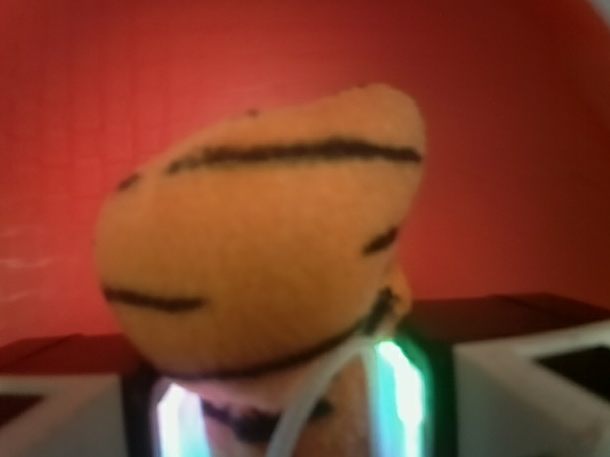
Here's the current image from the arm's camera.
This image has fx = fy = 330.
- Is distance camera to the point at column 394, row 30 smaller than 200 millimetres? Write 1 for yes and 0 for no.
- 1
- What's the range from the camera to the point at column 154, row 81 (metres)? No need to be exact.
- around 0.10 metres
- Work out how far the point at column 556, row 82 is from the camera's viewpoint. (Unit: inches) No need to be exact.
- around 4 inches
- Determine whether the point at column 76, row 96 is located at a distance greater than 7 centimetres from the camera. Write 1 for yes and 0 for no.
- 1
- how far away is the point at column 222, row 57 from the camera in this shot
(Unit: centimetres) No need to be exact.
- around 10 centimetres
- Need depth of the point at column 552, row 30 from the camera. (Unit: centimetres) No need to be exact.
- around 10 centimetres
